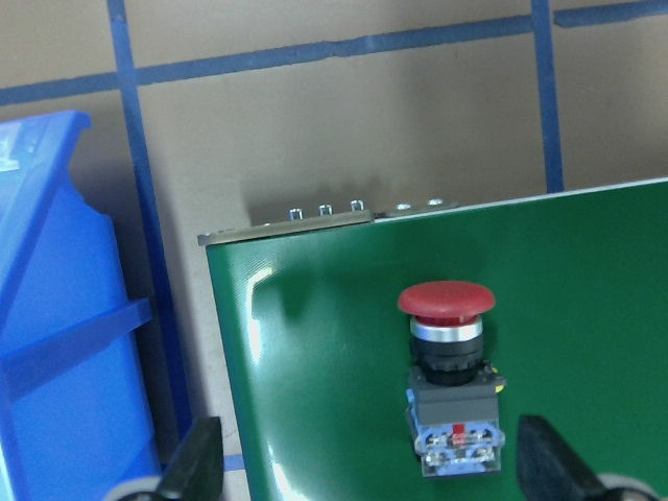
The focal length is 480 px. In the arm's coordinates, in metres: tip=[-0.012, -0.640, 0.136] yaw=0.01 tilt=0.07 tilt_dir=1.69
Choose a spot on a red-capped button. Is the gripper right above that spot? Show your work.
Red-capped button: at (446, 302)
Spot straight below the gripper: (365, 368)
Offset right in the picture ≈ 0.035 m
Offset up in the picture ≈ 0.034 m
Picture right, in the arm's axes = (cos(yaw), sin(yaw)) = (cos(0.01), sin(0.01)) = (1.000, 0.010)
Picture up, in the arm's axes = (-sin(yaw), cos(yaw)) = (-0.010, 1.000)
Move = offset right · picture right + offset up · picture up = 0.035 · (1.000, 0.010) + 0.034 · (-0.010, 1.000) = (0.035, 0.034) m
Goal = tip + move = (-0.012, -0.640) + (0.035, 0.034) = (0.023, -0.606) m
Length of the move = √(0.035² + 0.034²) = 0.049 m
Lined up (within 0.02 m)? 0.049 ≥ 0.02, so no
